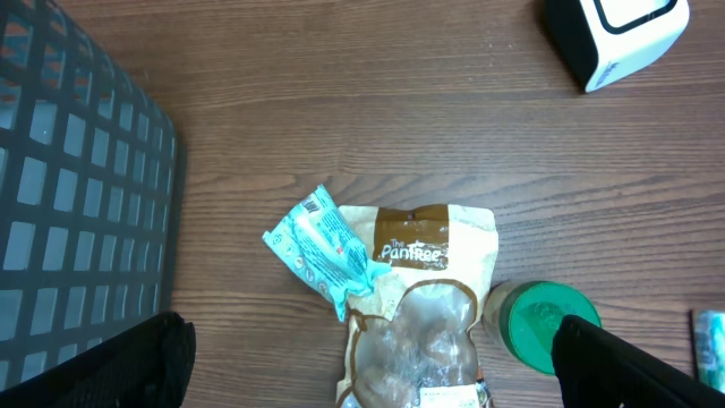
Prompt: How far must you still advance to be level with the teal packet at (313, 241)? [m]
Response: 0.215 m.

Prompt: Q: fingertip offset to the snack pouch at (411, 357) in gripper frame? [m]
Response: Right 0.042 m; down 0.182 m; forward 0.153 m.

Prompt: Give the horizontal offset in the image from the fingertips to the teal packet at (313, 241). [m]
Response: Left 0.045 m.

